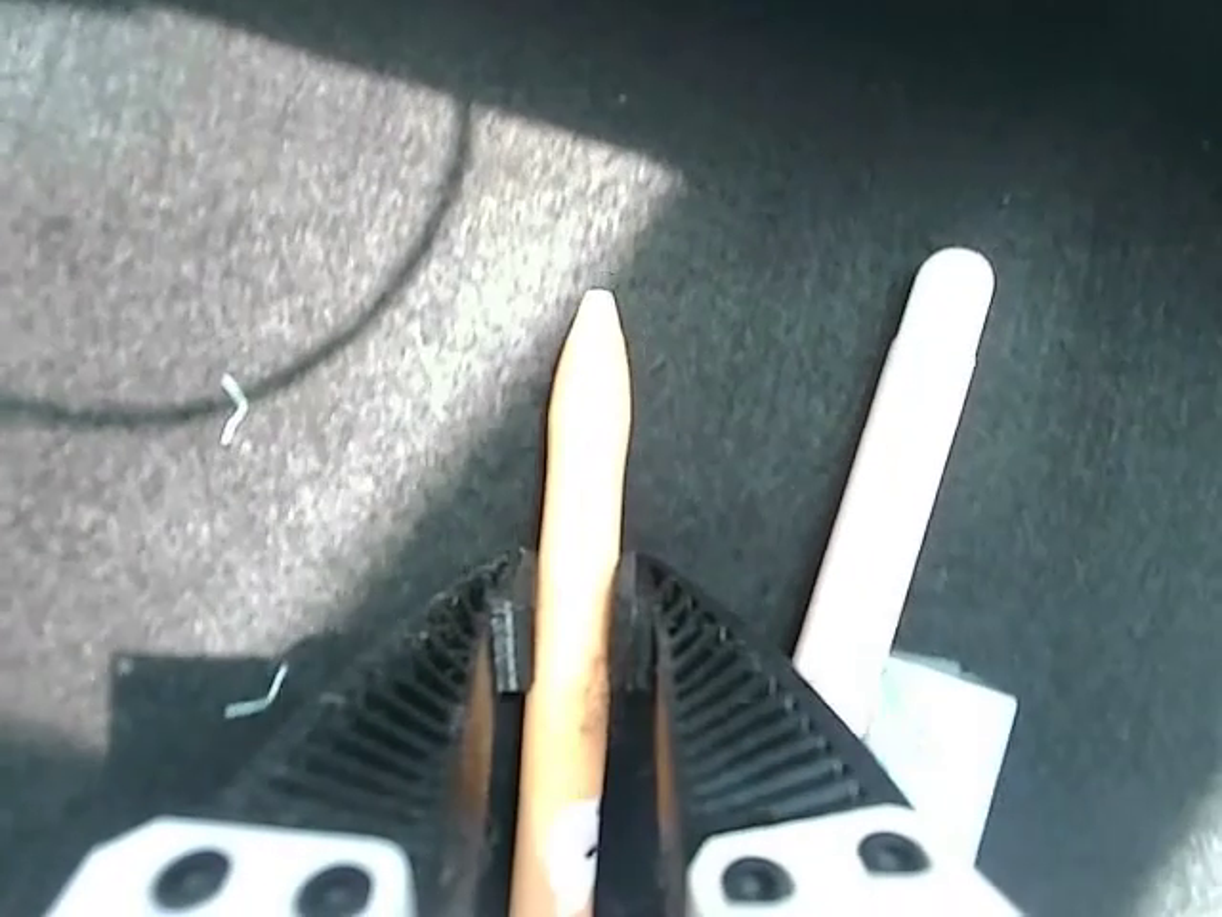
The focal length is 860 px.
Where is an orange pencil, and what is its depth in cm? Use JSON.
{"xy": [589, 440], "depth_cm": 13.1}
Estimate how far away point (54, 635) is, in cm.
12.4
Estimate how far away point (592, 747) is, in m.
0.123
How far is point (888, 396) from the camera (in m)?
0.139
